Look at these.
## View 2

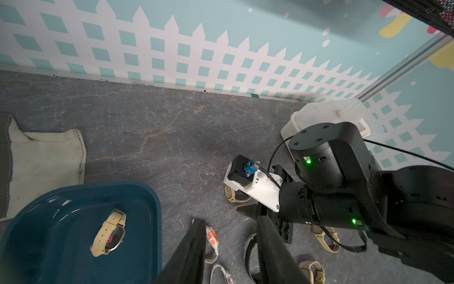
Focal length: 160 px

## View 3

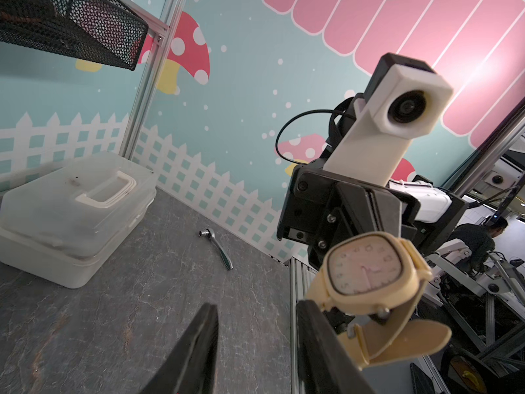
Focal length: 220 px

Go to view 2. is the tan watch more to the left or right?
left
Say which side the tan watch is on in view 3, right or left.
right
